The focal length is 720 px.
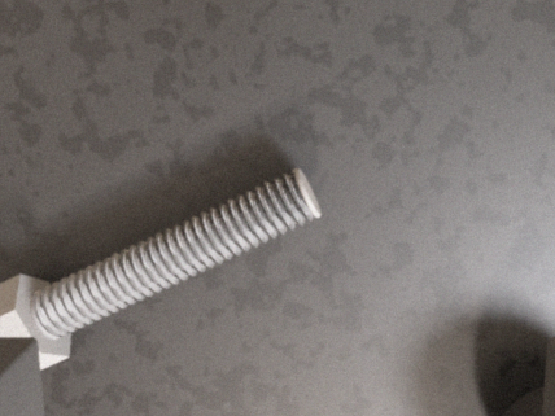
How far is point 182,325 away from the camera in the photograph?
0.287m

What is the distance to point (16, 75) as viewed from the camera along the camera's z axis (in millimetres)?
271

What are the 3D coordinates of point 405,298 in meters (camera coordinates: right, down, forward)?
(0.050, 0.035, 0.277)

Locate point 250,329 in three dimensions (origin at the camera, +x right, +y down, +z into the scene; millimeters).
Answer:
(-10, 48, 285)

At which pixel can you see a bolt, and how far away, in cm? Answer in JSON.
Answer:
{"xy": [139, 268], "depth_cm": 25.7}

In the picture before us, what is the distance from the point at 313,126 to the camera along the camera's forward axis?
0.266 meters

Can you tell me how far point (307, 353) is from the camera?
0.285 meters

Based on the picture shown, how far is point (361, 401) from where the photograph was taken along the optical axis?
28.8 centimetres

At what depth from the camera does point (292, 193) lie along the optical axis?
0.248m

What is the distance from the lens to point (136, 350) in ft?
0.952

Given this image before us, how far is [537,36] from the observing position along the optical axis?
0.254m
